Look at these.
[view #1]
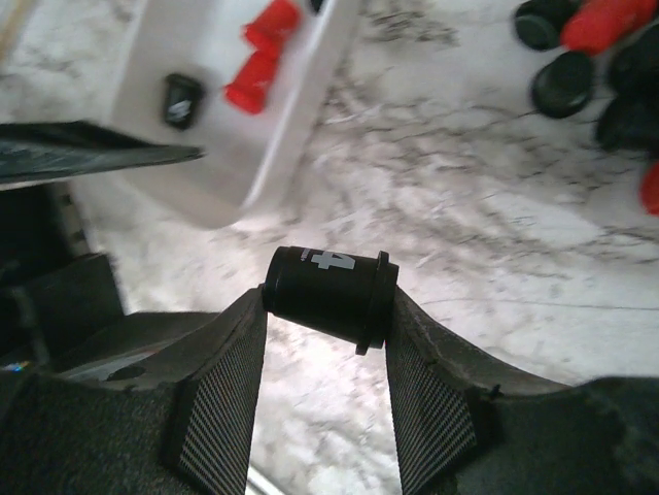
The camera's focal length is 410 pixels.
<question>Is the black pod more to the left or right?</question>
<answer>left</answer>
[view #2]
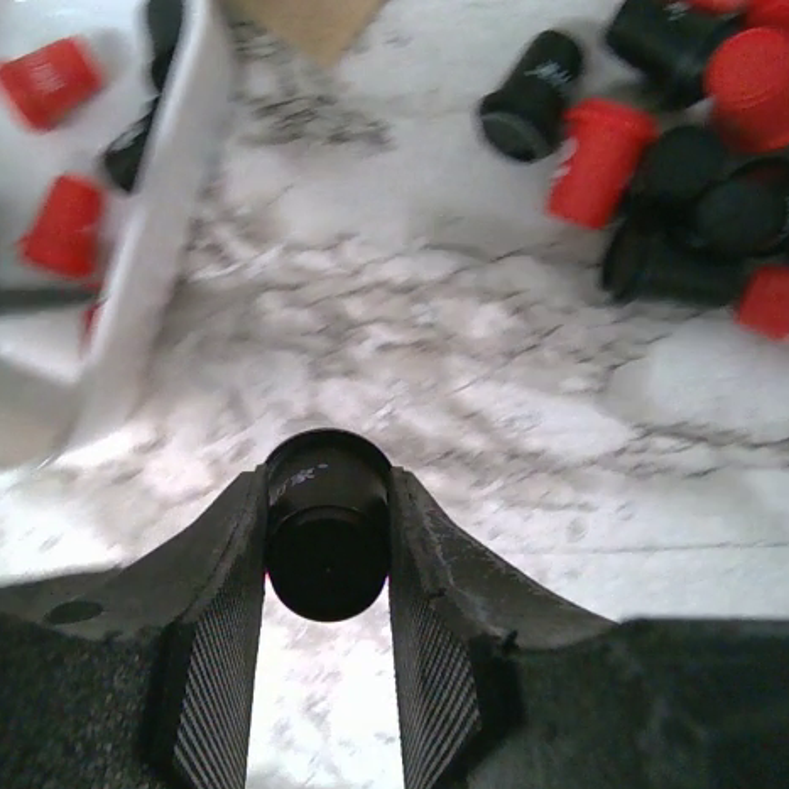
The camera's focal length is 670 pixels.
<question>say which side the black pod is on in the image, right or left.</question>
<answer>right</answer>
